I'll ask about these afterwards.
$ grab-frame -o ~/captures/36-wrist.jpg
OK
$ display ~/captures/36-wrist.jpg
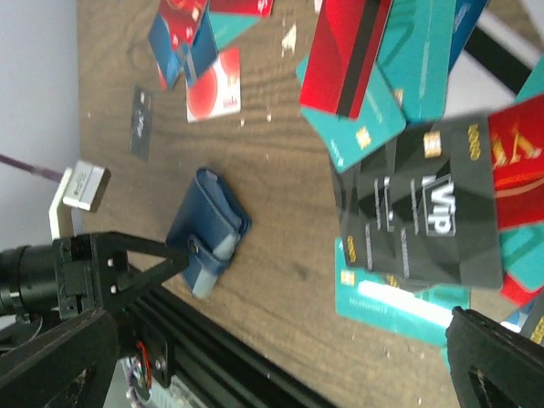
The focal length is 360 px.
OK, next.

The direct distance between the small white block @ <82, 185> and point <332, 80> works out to 0.23 metres.
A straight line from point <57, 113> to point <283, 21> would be 0.56 metres long.
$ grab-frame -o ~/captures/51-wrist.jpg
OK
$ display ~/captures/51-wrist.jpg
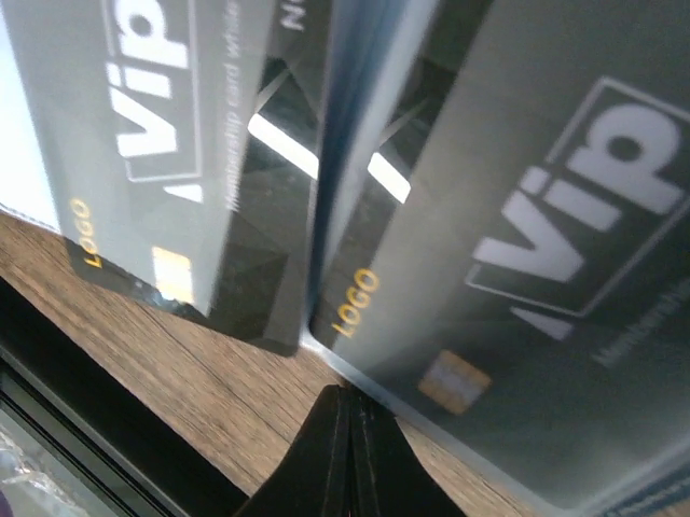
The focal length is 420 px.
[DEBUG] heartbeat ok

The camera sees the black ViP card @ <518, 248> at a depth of 0.05 metres.
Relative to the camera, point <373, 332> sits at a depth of 0.07 metres.
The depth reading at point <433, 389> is 0.07 metres.
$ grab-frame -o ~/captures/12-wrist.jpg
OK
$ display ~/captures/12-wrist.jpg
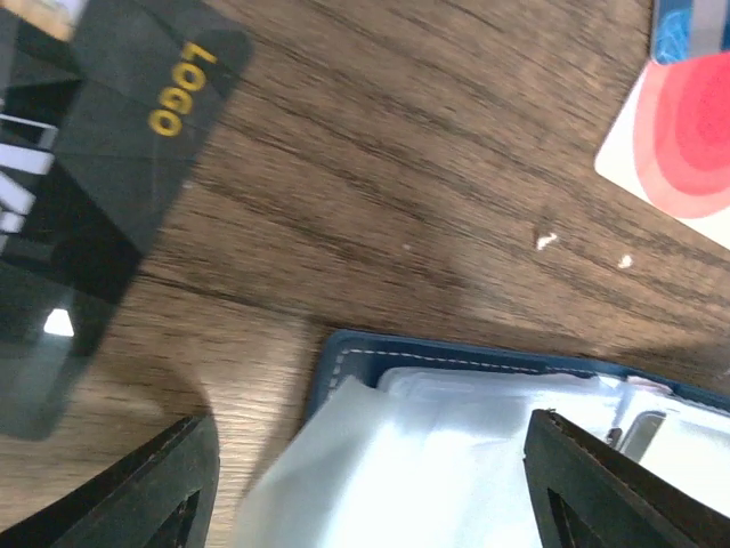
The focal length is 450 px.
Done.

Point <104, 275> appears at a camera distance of 0.08 metres.
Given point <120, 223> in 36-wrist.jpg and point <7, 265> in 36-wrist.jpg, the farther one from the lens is point <120, 223> in 36-wrist.jpg.
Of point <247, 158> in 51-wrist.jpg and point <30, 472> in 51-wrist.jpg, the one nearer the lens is point <247, 158> in 51-wrist.jpg.
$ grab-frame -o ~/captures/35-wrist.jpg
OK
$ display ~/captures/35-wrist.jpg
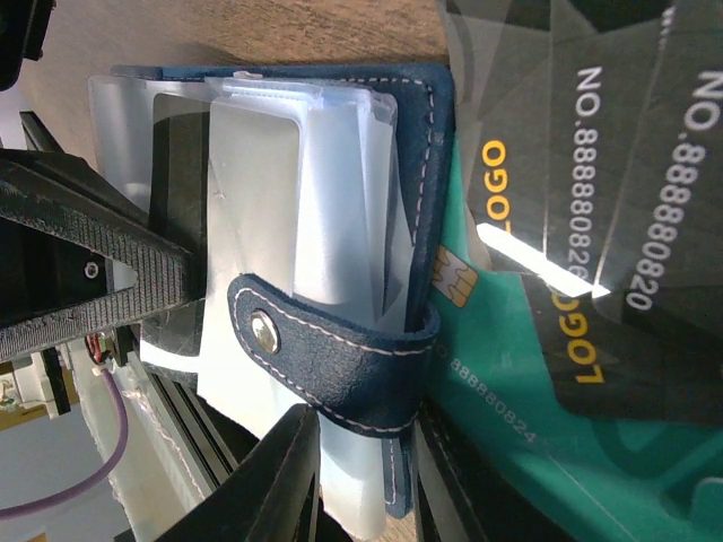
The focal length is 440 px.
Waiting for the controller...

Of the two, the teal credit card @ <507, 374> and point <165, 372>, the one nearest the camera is the teal credit card @ <507, 374>.
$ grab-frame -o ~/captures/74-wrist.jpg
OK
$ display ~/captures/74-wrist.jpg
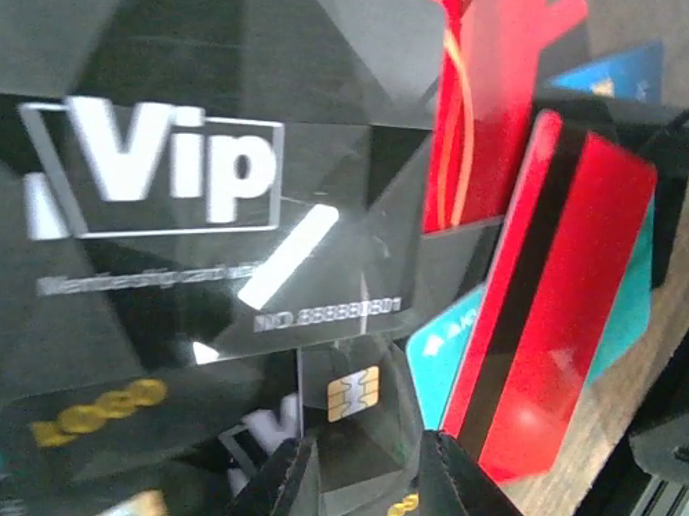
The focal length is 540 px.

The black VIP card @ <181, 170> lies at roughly 0.07 metres from the camera.
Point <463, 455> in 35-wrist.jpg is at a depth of 0.07 metres.
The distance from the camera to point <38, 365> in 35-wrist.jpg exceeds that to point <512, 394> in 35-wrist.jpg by 1.11 metres.
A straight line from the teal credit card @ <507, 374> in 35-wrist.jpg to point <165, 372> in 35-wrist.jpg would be 0.12 metres long.
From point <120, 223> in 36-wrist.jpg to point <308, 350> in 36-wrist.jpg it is 0.36 metres.
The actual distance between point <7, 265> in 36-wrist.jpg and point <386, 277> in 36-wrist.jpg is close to 0.29 metres.
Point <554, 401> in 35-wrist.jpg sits 0.07 metres from the camera.
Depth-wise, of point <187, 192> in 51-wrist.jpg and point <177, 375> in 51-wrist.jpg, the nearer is point <187, 192> in 51-wrist.jpg.
